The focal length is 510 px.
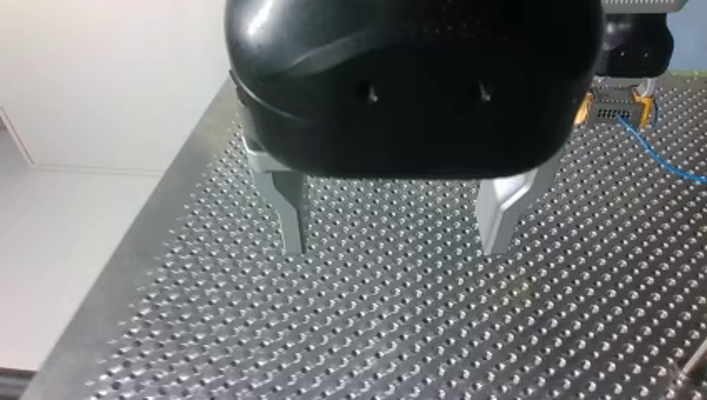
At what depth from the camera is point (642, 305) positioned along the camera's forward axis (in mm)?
466

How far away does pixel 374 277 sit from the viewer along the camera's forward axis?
496mm

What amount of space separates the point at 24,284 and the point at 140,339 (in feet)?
3.906

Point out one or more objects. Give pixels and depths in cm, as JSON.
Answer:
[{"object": "connector", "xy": [616, 105], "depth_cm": 47.3}]

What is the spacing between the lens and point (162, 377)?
0.420m

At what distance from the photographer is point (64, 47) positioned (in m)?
1.461

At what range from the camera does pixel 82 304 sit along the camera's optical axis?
1.563 feet

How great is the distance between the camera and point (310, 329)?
45.4 centimetres

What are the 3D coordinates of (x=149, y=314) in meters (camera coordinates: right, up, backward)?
(-0.193, -0.090, -0.466)

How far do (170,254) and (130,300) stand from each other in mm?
63

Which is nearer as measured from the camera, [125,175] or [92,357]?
[92,357]

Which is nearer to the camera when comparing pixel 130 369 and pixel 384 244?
pixel 130 369

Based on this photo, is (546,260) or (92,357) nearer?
(92,357)

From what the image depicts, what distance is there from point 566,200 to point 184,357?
0.432m

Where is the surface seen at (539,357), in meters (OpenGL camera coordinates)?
(0.152, -0.120, -0.429)

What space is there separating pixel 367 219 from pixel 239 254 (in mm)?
143

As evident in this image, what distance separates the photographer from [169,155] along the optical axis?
168.9 centimetres

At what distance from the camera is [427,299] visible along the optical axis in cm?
47.5
